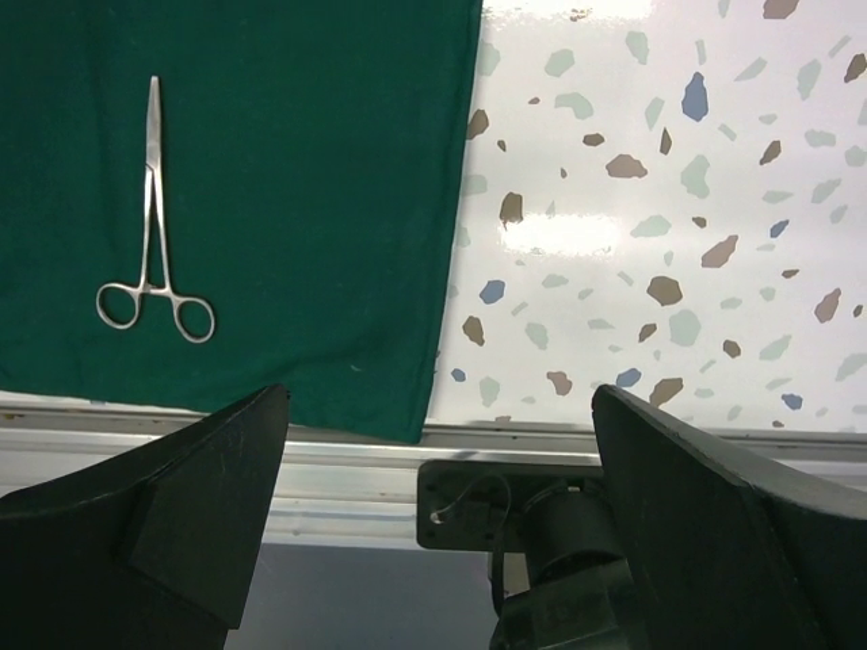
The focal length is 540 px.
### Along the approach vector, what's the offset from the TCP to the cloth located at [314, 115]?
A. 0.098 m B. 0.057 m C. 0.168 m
C.

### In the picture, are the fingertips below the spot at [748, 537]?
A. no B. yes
A.

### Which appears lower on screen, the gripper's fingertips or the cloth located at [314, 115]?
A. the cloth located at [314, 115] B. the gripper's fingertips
B.

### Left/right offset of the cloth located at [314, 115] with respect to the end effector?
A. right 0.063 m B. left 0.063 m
B.

